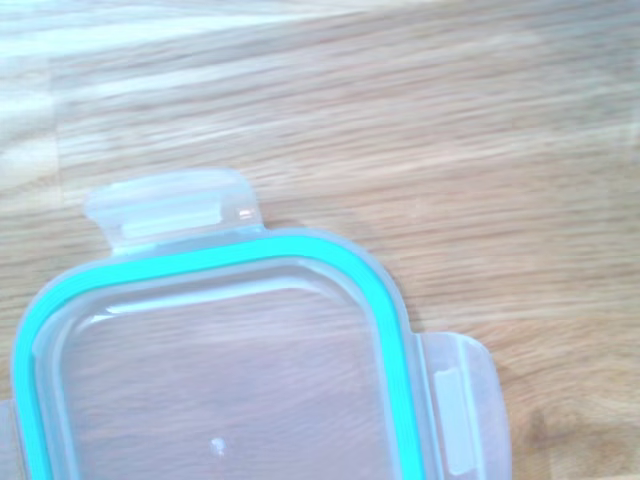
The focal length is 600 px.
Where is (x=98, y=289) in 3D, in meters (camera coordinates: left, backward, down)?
(0.075, -0.197, 0.015)

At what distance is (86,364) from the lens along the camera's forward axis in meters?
0.199

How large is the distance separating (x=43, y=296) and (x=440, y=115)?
0.140 meters

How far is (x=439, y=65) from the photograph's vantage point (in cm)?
18.8

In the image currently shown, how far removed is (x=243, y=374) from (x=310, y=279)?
0.125 feet

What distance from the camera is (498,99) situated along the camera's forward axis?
0.613ft

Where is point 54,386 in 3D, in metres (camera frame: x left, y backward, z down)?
(0.090, -0.199, 0.047)

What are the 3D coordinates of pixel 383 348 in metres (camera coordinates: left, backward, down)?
(-0.017, -0.186, 0.033)

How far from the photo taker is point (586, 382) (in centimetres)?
18.6

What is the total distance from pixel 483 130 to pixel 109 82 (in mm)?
121

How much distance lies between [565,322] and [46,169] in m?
0.173

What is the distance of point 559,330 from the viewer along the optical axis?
0.187 metres

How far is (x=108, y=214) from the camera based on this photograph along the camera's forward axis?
19.7 centimetres

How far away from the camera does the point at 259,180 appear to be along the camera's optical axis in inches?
7.58

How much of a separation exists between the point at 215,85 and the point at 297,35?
0.100 ft

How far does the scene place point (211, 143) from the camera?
0.635 ft

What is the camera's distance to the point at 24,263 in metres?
0.200

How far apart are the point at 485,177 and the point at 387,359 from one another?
64 mm
